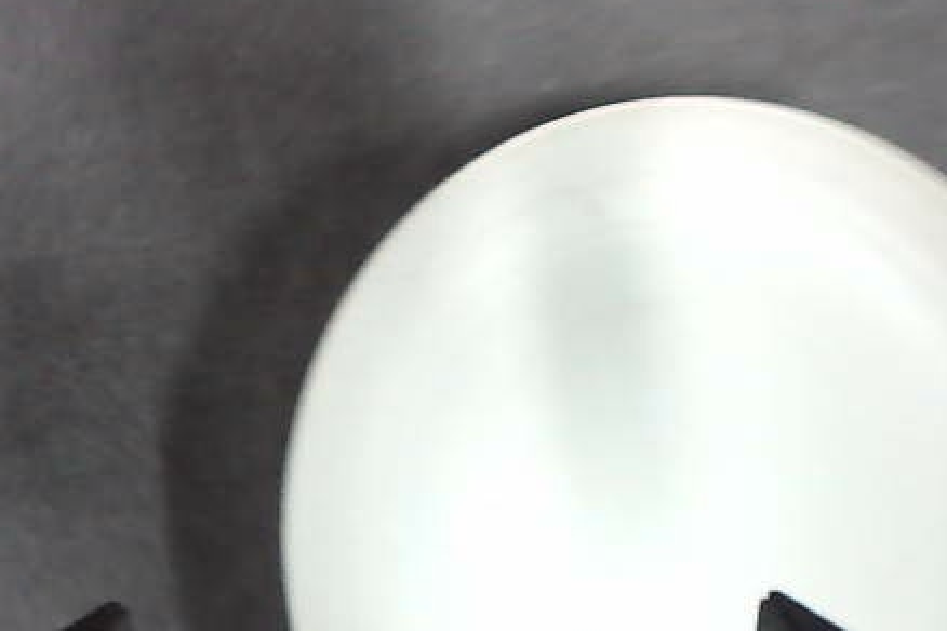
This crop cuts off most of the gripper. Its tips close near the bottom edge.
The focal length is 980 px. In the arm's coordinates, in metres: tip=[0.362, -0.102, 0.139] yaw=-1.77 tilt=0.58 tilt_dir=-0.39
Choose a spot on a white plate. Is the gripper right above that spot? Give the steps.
White plate: pixel (695, 355)
Going straight down, the gripper lands at: (399, 613)
Error right in the picture ~ 0.077 m
Error up in the picture ~ 0.064 m
Picture right, in the arm's axes = (cos(yaw), sin(yaw)) = (cos(-1.77), sin(-1.77)) = (-0.198, -0.980)
Picture up, in the arm's axes = (-sin(yaw), cos(yaw)) = (0.980, -0.198)
Move = error right * picture right + error up * picture up = 0.077 * (-0.198, -0.980) + 0.064 * (0.980, -0.198) = (0.047, -0.088) m
Target = tip + move = (0.362, -0.102) + (0.047, -0.088) = (0.409, -0.190) m
Length of the move = sqrt(0.047**2 + (-0.088)**2) = 0.100 m
Lined up (within 0.02 m)? 0.100 >= 0.02, so no
